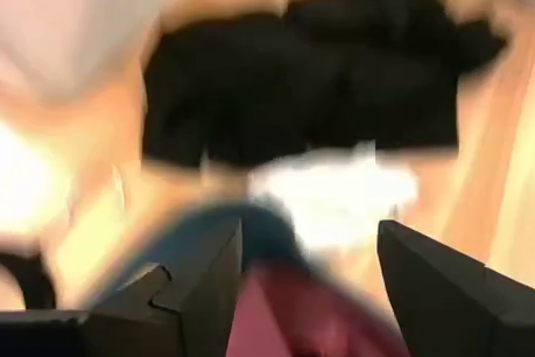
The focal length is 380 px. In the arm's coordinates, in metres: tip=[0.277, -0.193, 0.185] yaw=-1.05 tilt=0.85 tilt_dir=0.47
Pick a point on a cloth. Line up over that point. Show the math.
Cloth: pixel (331, 76)
Going straight down, the gripper lands at: (274, 323)
Offset right in the picture ≈ 0.044 m
Offset up in the picture ≈ 0.185 m
Picture right, in the arm's axes = (cos(yaw), sin(yaw)) = (cos(-1.05), sin(-1.05)) = (0.498, -0.867)
Picture up, in the arm's axes = (-sin(yaw), cos(yaw)) = (0.867, 0.498)
Move = offset right × picture right + offset up × picture up = 0.044 × (0.498, -0.867) + 0.185 × (0.867, 0.498) = (0.182, 0.054) m
New position = tip + move = (0.277, -0.193) + (0.182, 0.054) = (0.459, -0.139) m
Length of the move = √(0.182² + 0.054²) = 0.190 m
Lined up already (within 0.02 m)? 0.190 ≥ 0.02, so no
